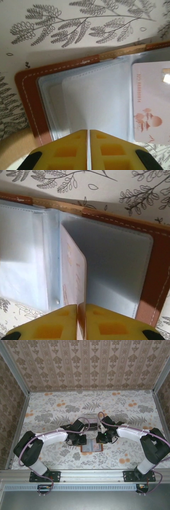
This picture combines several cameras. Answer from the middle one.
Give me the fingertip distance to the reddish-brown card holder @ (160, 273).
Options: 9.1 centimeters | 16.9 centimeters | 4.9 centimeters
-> 4.9 centimeters
